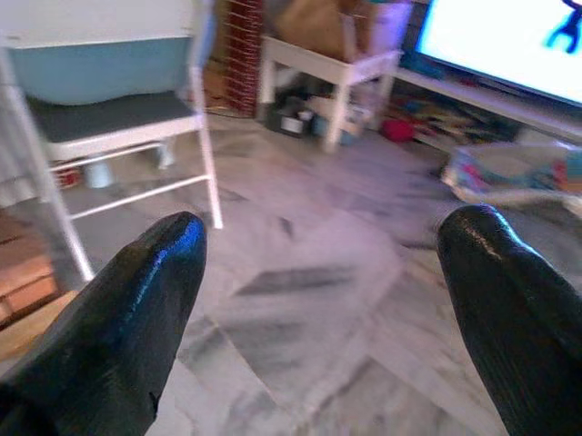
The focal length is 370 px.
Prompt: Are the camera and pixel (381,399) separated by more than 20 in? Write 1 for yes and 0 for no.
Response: 1

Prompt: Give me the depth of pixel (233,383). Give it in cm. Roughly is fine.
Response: About 84 cm.

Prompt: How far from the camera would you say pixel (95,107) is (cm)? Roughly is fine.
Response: About 93 cm from the camera.

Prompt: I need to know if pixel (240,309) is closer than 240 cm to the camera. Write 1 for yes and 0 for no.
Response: 1

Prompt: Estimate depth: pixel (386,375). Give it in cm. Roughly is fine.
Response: It's roughly 90 cm from the lens.

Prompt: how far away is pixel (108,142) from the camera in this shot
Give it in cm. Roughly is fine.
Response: Close to 87 cm.

